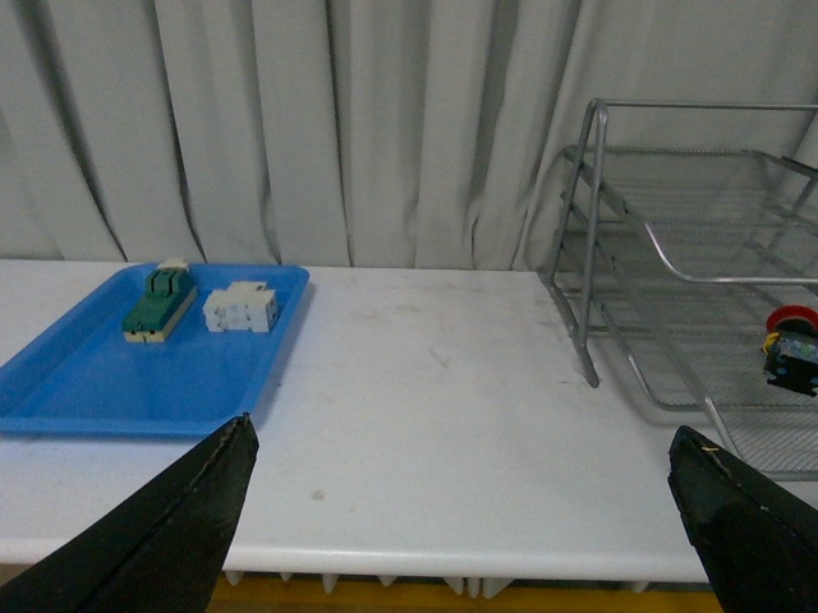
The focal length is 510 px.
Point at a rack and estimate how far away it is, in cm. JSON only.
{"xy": [591, 256], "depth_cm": 53.1}
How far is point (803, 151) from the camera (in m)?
0.628
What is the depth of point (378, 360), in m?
0.566
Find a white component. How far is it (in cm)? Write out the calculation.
Location: (243, 309)
Endpoints: (203, 307), (277, 307)
Size in pixels = 277 - 203 = 74 px
True size ≈ 8.4 cm
Depth = focal length * true size / size in pixels = 510 * 8.4 / 74 = 57.9 cm
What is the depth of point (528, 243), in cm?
72.6
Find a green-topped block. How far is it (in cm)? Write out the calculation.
Location: (159, 300)
Endpoints: (143, 294), (180, 319)
Size in pixels = sqrt((180 - 143)^2 + (319 - 294)^2) = 45 px
True size ≈ 5.5 cm
Depth = focal length * true size / size in pixels = 510 * 5.5 / 45 = 62.3 cm
